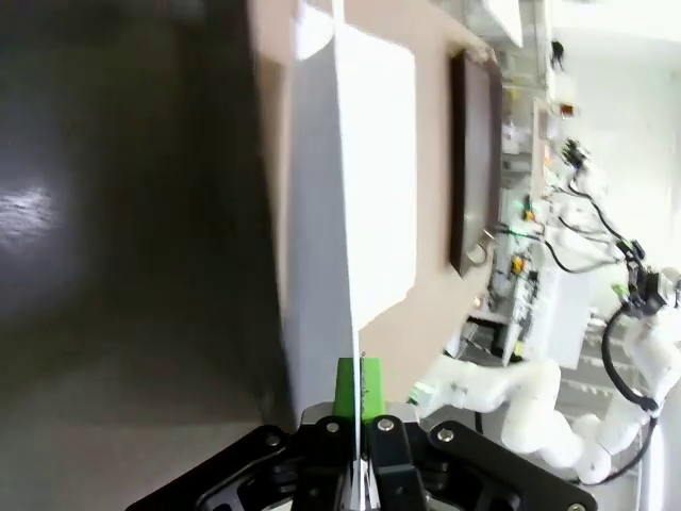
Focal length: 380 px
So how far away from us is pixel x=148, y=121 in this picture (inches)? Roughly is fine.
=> 7in
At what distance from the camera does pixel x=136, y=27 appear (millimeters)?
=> 150mm
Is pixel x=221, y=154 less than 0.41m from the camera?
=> yes
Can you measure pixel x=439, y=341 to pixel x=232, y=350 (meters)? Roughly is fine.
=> 0.52m
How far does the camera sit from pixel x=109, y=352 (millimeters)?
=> 179mm
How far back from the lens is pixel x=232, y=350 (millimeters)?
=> 259mm
